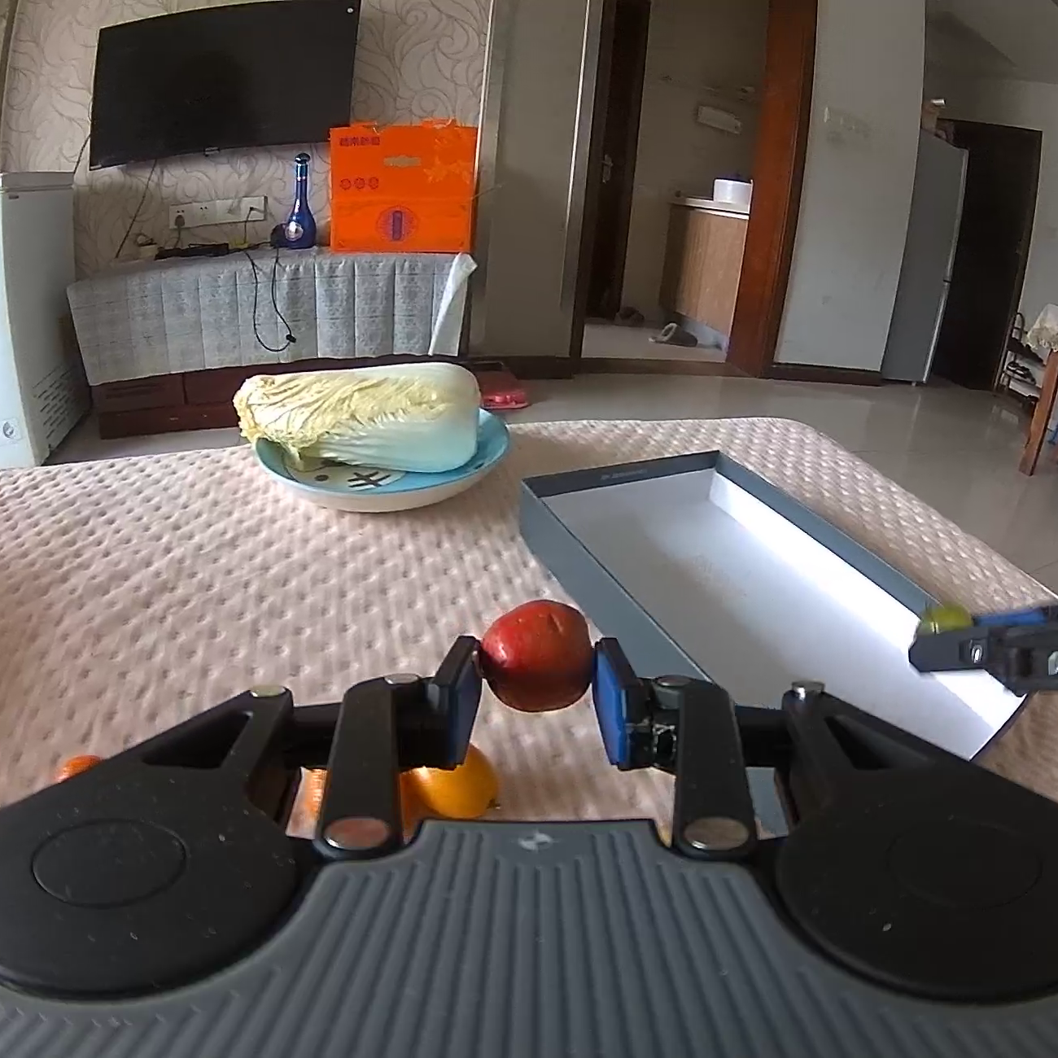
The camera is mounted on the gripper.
**How much distance separates the camera from the box located at (401,181)? Answer in inches. Format: JSON**
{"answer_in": 57.7}

**For the cabbage located at (401,417) and the red fruit located at (537,655), which is farther from the camera? Format: JSON**
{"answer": "cabbage"}

**Looking at the cabbage located at (401,417), how wide is it? Answer in inches. Format: JSON**
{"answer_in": 2.9}

